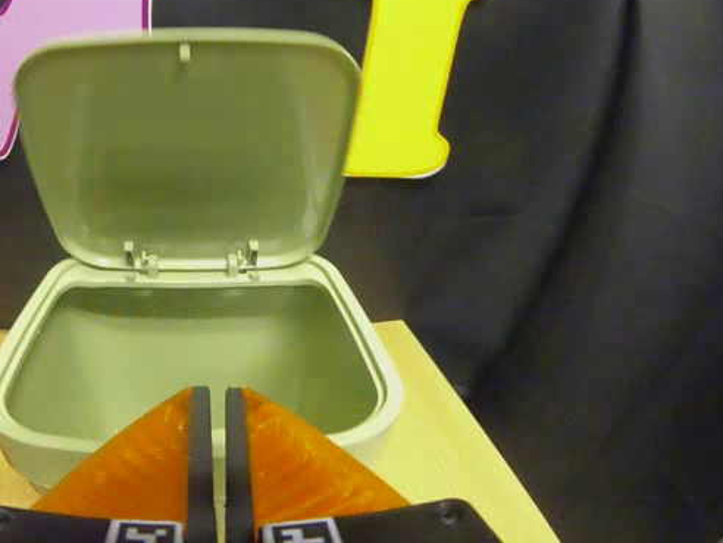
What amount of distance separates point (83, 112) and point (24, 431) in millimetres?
190

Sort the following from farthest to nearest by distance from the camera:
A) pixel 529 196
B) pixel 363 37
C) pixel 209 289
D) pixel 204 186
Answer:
pixel 529 196, pixel 363 37, pixel 209 289, pixel 204 186

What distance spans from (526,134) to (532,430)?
523 millimetres

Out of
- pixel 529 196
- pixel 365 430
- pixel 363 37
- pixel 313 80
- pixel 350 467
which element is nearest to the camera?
pixel 350 467

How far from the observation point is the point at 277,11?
370 millimetres

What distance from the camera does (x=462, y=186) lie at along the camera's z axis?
0.577 meters

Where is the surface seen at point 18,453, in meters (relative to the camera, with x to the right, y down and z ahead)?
(-0.129, 0.095, 0.145)

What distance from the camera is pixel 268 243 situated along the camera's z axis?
33.1cm

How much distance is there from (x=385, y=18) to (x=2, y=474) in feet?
2.200

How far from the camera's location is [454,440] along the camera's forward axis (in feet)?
1.705

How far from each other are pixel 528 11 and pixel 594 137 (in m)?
0.218

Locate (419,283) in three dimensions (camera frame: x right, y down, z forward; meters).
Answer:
(0.083, 0.020, 0.669)

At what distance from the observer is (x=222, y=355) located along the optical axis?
1.229 feet

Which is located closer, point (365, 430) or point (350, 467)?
point (350, 467)

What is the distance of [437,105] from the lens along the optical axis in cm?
49.1

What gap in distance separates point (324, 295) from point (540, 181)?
0.424 meters

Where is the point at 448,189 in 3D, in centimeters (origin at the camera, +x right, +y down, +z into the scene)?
(11.2, -10.9, 57.3)

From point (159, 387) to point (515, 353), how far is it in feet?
1.927

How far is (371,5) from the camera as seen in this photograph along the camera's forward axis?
15.54 inches

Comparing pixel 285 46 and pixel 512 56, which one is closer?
pixel 285 46

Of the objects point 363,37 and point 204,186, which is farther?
point 363,37

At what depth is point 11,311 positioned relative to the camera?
51.0 cm

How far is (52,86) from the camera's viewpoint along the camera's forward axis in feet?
0.618
